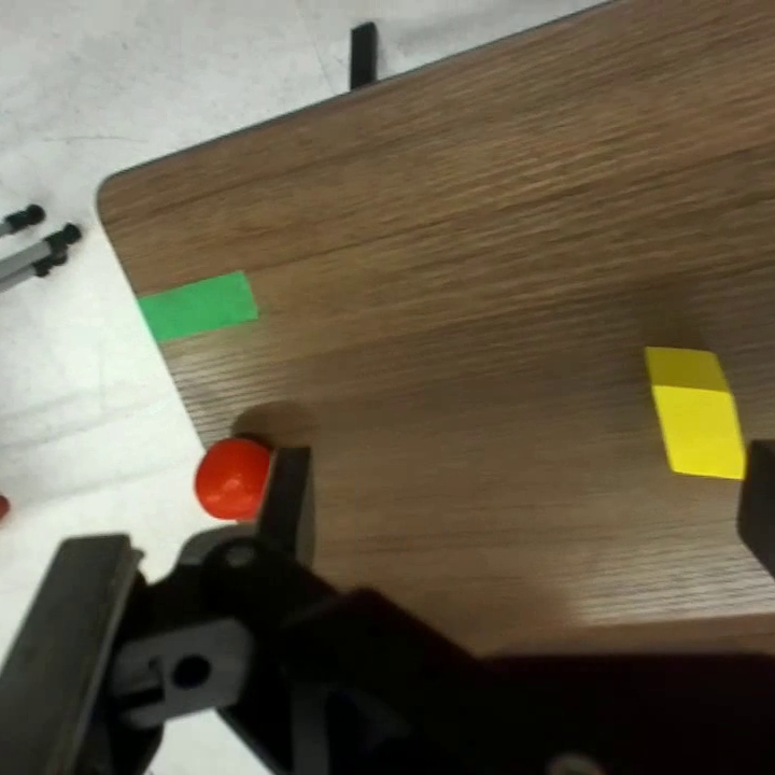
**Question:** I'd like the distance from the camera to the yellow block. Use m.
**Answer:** Around 0.303 m.

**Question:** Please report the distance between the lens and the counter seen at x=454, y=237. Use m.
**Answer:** I'd say 0.335 m.

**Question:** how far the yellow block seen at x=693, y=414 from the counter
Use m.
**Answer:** That's roughly 0.120 m.

